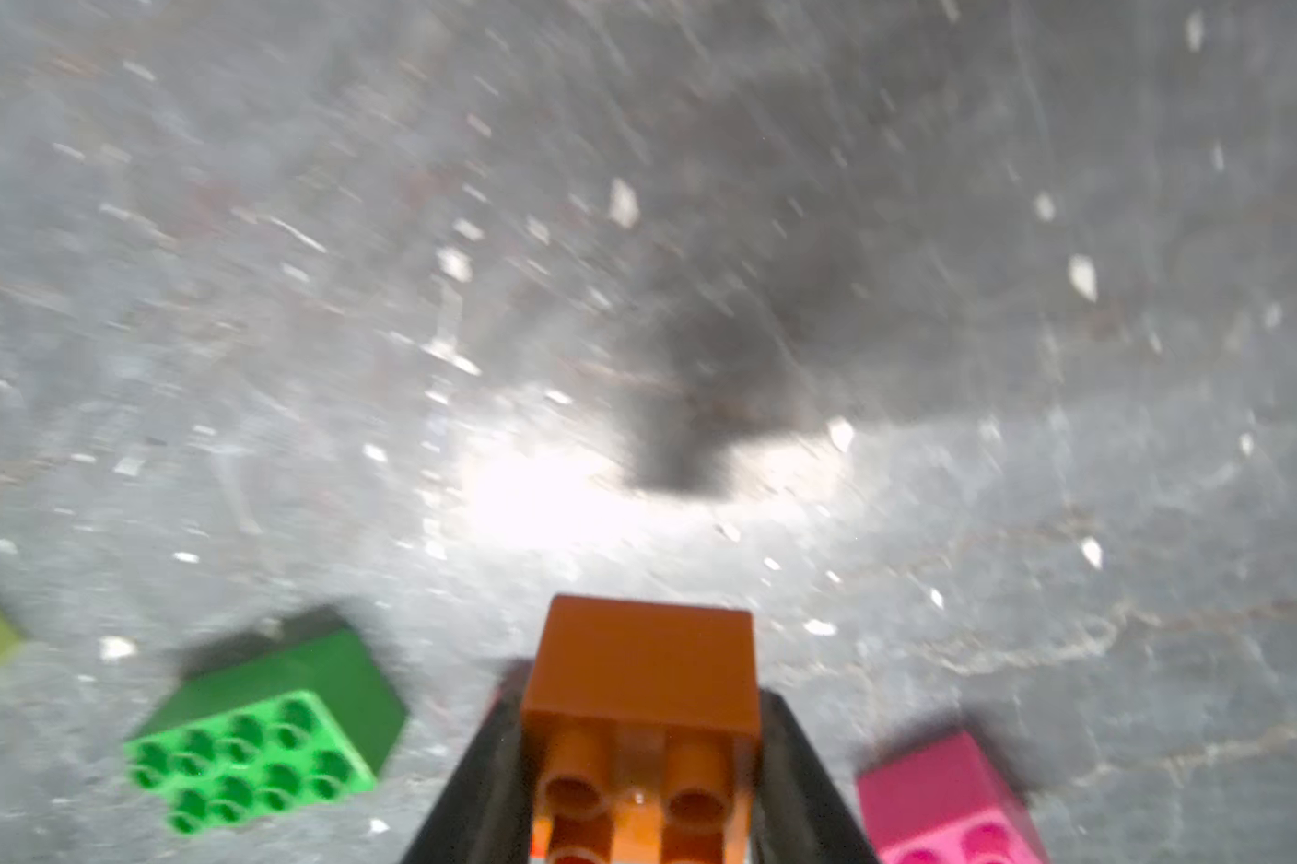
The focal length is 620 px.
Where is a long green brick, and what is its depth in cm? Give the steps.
Position in the image: (274, 734)
Opposite edges: (133, 782), (397, 696)
Span in the image = √((397 - 133)² + (782 - 696)²) = 278 px
Real span ≈ 6.9 cm
Distance from the camera = focal length · real span / span in the image = 620 · 6.9 / 278 = 15.4 cm
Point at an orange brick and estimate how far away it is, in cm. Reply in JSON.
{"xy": [642, 718], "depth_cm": 8.2}
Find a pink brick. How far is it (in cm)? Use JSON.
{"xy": [950, 826], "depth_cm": 13.9}
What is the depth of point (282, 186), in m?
0.12
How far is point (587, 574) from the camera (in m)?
0.15
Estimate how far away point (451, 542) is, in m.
0.15
